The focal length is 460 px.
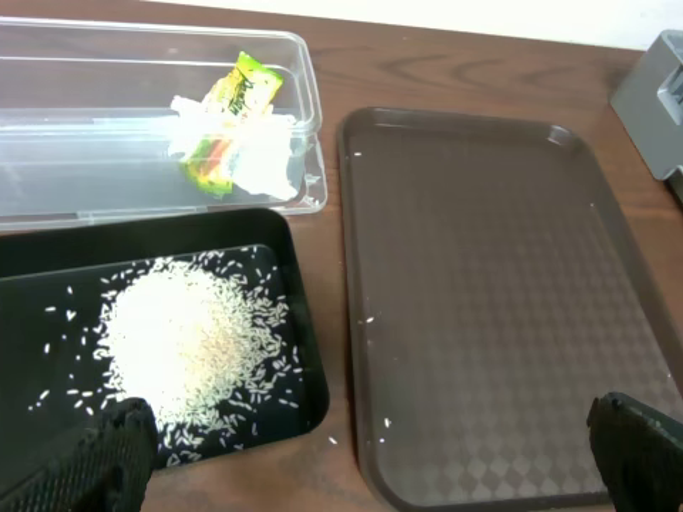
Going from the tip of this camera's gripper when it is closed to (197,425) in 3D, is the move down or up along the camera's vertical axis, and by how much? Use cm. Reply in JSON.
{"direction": "down", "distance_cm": 8.4}

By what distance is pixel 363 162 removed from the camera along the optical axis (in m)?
0.487

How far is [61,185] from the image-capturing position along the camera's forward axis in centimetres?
38.2

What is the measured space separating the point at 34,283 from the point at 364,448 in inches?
11.17

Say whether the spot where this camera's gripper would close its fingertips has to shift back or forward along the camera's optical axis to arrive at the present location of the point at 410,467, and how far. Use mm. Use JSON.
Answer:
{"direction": "forward", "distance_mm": 232}

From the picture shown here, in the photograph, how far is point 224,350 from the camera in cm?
35.9

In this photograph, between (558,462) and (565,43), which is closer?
(558,462)

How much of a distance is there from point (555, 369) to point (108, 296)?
0.370 meters

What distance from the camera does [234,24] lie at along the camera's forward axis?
59.8 centimetres

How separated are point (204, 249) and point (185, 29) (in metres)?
0.200

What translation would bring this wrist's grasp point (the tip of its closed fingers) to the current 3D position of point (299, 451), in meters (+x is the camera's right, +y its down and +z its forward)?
(-0.034, 0.104, 0.232)

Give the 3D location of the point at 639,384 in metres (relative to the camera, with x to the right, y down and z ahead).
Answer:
(0.257, 0.111, 0.380)

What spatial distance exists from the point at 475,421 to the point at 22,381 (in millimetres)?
328

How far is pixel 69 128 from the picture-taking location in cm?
33.8

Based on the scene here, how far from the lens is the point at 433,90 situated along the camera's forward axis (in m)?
0.574

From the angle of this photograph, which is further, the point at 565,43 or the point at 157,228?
the point at 565,43

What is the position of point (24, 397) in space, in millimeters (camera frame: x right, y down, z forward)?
(-215, 97, 326)

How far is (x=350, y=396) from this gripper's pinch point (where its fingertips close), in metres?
0.268

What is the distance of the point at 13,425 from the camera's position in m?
0.316

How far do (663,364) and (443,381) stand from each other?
0.684 feet

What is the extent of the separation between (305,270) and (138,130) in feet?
0.554

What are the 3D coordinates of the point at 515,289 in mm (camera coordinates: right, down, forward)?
(162, 31, 421)

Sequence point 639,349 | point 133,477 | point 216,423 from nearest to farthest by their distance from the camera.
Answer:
point 133,477 < point 216,423 < point 639,349

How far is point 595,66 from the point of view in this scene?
655mm

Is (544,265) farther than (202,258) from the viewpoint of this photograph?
Yes

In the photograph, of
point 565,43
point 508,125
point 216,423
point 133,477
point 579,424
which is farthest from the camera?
point 565,43

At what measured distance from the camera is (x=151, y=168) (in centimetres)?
38.4
